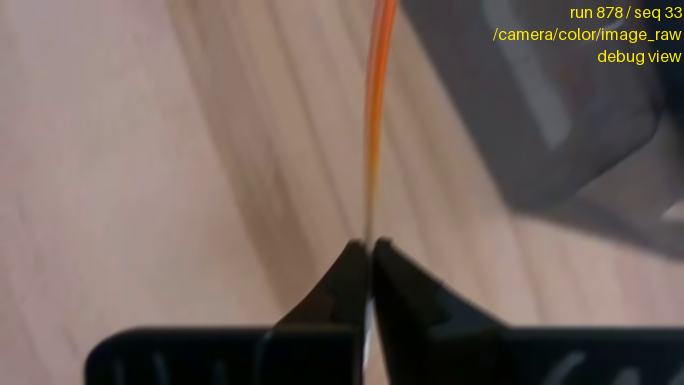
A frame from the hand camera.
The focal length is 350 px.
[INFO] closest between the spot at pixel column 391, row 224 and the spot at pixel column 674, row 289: The spot at pixel column 391, row 224.
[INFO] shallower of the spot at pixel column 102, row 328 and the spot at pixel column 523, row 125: The spot at pixel column 102, row 328.
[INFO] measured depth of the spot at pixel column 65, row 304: 6.5 inches.
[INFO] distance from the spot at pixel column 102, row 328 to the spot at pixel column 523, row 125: 10.1 inches.
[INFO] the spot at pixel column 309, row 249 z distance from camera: 7.4 inches.
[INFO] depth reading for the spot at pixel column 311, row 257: 7.4 inches.
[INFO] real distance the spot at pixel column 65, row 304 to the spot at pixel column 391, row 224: 6.6 inches.
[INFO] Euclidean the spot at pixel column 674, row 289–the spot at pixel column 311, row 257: 9.9 inches.
